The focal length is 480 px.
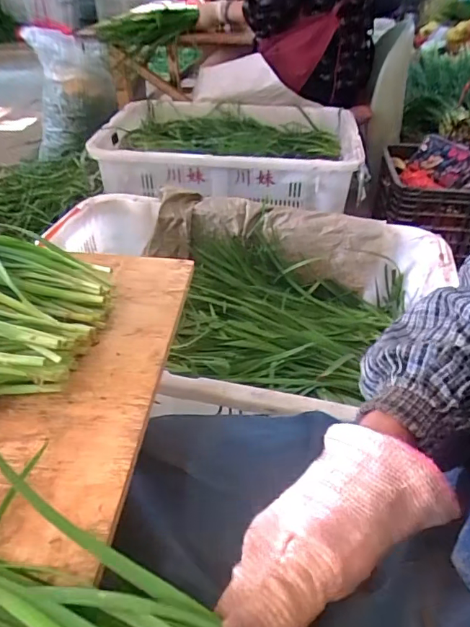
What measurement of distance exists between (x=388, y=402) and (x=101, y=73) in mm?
1922

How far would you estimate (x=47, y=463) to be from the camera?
30.3cm

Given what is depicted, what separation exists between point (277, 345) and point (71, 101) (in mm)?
1497

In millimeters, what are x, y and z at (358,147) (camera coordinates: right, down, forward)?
(301, -404, 1165)

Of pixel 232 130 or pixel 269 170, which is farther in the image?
pixel 232 130

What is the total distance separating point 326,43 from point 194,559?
165.5 cm

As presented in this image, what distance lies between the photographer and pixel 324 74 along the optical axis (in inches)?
59.35

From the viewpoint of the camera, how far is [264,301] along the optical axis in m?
0.91

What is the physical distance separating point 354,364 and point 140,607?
611 mm

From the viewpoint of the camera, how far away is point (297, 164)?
1.12m

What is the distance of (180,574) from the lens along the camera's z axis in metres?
0.33

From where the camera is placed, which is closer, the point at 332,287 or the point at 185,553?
the point at 185,553

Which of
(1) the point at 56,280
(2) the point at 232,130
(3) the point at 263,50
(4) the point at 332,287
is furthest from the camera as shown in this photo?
(3) the point at 263,50

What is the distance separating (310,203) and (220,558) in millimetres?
980

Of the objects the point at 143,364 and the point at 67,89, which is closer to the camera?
the point at 143,364

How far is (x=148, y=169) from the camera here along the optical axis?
1173 millimetres

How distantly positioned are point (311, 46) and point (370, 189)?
50.5cm

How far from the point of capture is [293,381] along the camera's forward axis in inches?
27.76

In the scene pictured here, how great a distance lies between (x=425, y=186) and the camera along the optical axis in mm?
1244

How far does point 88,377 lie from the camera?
36.3 cm

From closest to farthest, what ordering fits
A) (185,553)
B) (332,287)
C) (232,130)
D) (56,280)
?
(185,553) → (56,280) → (332,287) → (232,130)

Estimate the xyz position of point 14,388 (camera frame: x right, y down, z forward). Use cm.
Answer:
(-15.6, 5.4, 34.0)

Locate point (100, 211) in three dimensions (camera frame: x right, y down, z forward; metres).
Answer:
(-0.267, -0.202, 0.950)
